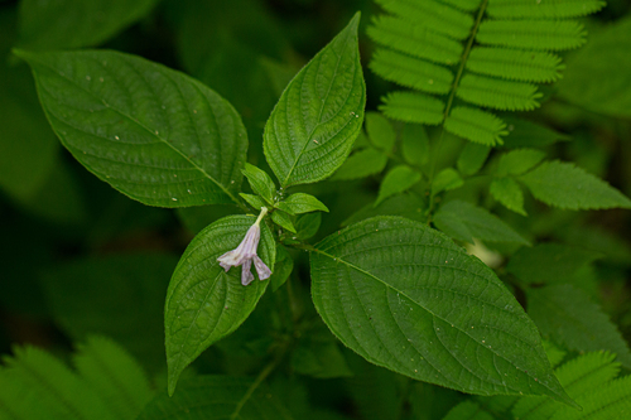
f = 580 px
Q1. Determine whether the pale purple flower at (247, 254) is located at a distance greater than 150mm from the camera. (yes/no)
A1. yes

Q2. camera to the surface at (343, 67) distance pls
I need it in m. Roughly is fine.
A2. 0.23m

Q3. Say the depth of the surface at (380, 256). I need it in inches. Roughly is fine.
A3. 9in

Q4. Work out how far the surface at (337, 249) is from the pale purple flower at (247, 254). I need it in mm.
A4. 40mm

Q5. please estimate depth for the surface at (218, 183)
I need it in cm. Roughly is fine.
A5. 25cm

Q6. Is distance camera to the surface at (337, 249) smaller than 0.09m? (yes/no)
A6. no

